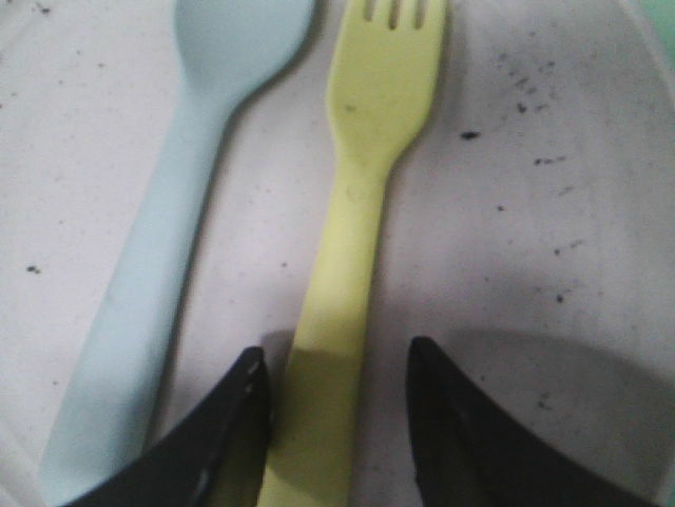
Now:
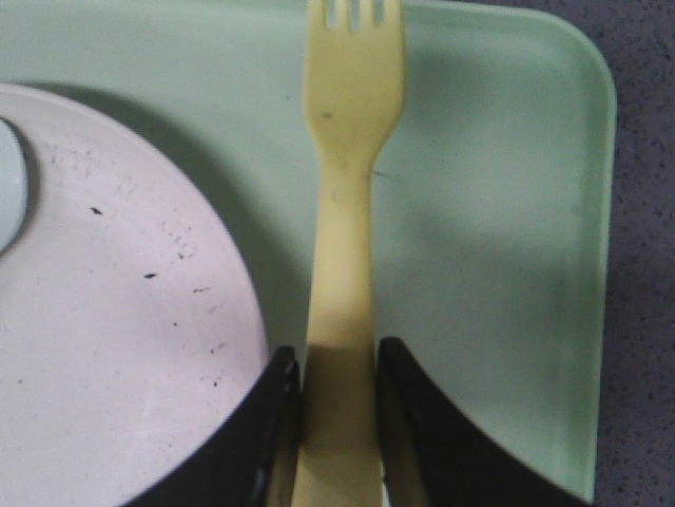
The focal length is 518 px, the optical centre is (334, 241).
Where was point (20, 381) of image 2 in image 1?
[285, 265]
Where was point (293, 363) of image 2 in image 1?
on the gripper
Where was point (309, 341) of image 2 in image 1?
moved
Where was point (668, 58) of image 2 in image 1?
out of view
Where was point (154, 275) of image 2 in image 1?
[475, 135]
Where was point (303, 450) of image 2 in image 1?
on the gripper
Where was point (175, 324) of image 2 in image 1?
[501, 209]
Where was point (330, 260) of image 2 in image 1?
moved
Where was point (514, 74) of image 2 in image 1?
out of view
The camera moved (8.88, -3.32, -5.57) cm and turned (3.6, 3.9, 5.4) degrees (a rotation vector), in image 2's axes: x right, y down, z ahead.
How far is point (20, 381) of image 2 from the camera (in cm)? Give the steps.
In image 1: (285, 265)
Lens distortion: small
Without the rotation = (285, 265) rotated by (-3.6, -3.9, -5.4) degrees = (253, 304)
Shift in x = 253 - 20 = 233 px
Pixels from centre = 253 - 334 = -81 px
Depth = (focal length × move right - pixels from centre × move ahead) / shift = (518 × 8.88 - (-81) × (-5.57)) / 233 = (4599.84 - 451.17) / 233 = 4148.67 / 233 = 17.8 cm
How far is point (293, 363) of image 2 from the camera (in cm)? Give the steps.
In image 1: it moves with the camera, so can't triangulate
Depth ≈ 10.2 cm
